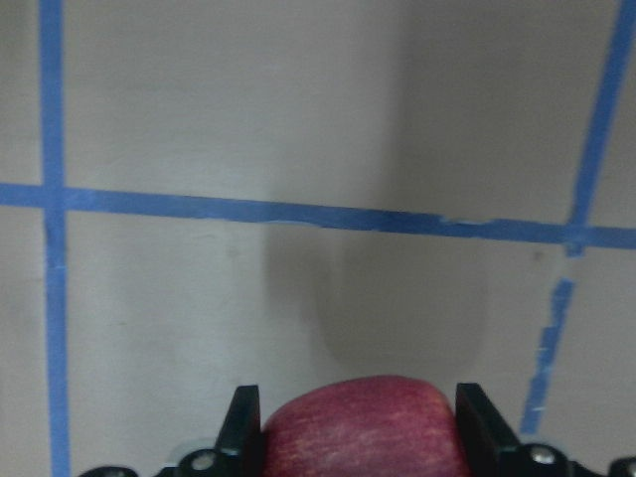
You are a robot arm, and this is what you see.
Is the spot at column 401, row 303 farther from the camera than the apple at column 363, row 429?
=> Yes.
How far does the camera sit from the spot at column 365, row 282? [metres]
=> 0.229 meters.
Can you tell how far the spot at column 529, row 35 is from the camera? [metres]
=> 0.207 meters.
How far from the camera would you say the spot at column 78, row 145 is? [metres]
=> 0.211 meters.
